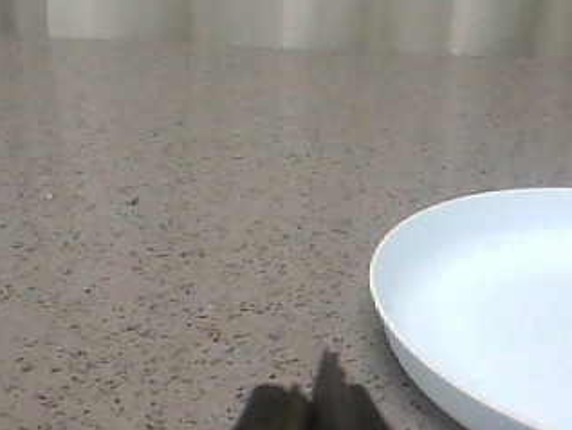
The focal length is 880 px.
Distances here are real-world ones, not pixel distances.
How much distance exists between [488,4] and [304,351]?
46.1 centimetres

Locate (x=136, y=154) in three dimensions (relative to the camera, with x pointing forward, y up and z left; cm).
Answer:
(45.4, 3.1, 7.6)

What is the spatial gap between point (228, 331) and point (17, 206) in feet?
0.46

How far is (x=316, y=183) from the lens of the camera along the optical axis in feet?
1.39

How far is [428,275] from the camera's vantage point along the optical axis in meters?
0.32

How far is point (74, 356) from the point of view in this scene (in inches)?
10.91

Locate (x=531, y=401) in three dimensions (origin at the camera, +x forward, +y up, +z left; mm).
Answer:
(259, -55, -73)

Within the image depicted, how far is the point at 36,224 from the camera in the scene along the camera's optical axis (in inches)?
14.51

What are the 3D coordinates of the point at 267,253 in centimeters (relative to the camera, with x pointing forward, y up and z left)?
(34.9, -1.5, 0.7)

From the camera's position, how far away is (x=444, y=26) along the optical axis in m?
0.69

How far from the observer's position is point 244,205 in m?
0.40

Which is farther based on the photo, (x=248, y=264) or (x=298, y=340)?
(x=248, y=264)

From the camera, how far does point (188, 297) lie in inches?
12.38

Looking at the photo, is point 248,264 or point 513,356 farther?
point 248,264

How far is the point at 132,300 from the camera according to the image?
1.020 feet

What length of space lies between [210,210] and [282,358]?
12.2 centimetres

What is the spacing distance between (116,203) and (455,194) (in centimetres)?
15.6

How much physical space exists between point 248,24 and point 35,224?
361 millimetres

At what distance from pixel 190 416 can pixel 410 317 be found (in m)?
0.09

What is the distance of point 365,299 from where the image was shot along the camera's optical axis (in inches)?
12.47

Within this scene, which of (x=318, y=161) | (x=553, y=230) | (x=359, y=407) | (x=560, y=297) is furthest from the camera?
(x=318, y=161)

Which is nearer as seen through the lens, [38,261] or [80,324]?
[80,324]

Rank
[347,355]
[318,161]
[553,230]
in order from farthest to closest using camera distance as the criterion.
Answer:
[318,161]
[553,230]
[347,355]
